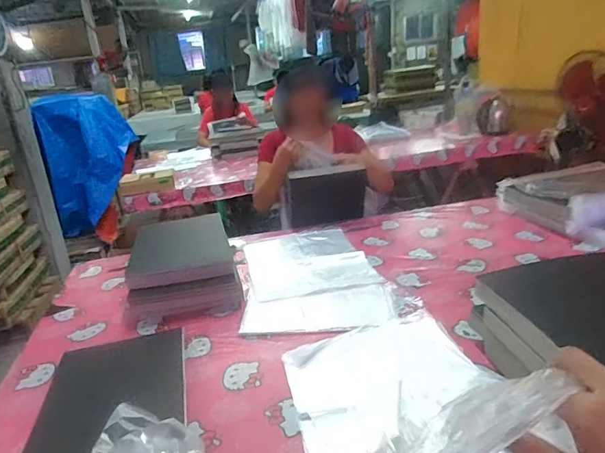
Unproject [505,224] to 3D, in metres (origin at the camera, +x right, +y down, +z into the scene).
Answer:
(0.625, -0.008, 1.448)

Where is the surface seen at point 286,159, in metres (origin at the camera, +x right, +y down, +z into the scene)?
(-0.063, -0.249, 1.651)

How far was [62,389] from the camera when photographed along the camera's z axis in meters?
0.785

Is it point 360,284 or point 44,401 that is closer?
point 44,401

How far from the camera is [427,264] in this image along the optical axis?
1241 millimetres

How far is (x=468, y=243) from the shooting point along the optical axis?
1.342 meters

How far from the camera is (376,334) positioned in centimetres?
91.7

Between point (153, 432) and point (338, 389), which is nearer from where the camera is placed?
point (153, 432)

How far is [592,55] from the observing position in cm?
194.9

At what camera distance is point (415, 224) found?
1.523 meters

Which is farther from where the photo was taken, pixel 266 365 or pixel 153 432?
pixel 266 365

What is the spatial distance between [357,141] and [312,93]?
0.892 ft

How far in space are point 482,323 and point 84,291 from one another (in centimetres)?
101.6

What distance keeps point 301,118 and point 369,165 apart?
1.149 feet

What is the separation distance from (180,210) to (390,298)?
165.1 cm

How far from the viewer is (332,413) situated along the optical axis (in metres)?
0.704

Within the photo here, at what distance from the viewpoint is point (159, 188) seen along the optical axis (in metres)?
2.371

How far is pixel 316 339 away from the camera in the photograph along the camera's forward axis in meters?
0.911

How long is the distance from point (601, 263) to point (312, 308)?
0.549 meters

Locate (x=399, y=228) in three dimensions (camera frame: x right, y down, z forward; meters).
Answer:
(0.318, 0.005, 1.510)

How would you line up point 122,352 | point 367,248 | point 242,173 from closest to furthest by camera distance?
point 122,352
point 367,248
point 242,173

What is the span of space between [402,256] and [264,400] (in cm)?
66.9

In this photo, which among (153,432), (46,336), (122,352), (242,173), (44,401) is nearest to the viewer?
(153,432)
